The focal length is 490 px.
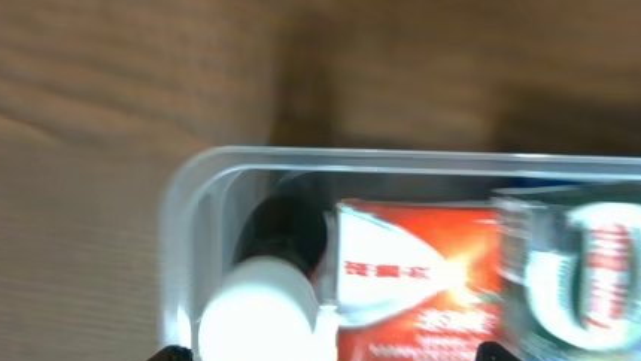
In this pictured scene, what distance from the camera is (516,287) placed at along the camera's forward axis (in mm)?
183

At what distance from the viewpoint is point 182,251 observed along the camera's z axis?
9.24 inches

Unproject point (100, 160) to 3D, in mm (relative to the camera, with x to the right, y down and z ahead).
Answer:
(-103, -9, 228)

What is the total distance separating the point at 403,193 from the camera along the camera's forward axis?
22.8 centimetres

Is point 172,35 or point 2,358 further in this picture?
point 2,358

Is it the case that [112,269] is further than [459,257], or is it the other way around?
[112,269]

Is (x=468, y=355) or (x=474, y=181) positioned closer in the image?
(x=468, y=355)

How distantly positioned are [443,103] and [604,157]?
7.7cm

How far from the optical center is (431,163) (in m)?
0.23

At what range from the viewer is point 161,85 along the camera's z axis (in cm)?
22.3

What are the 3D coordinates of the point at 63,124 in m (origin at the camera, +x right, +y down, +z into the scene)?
(-0.120, -0.026, 0.225)

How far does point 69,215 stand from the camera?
232 millimetres

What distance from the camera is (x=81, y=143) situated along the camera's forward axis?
0.23 meters

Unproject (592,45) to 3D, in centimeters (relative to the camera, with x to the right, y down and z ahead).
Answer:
(12.3, -6.1, 21.9)

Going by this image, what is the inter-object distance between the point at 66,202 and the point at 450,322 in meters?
0.18

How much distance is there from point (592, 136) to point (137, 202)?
0.22m

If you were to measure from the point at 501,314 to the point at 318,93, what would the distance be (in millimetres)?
124

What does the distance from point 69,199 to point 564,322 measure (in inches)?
8.70

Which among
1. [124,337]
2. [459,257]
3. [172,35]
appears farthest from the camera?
[124,337]

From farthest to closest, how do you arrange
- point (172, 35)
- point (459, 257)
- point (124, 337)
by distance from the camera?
point (124, 337), point (172, 35), point (459, 257)

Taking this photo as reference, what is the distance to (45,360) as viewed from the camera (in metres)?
0.24

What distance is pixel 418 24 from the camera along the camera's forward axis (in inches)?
8.59

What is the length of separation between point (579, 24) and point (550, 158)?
0.06 meters
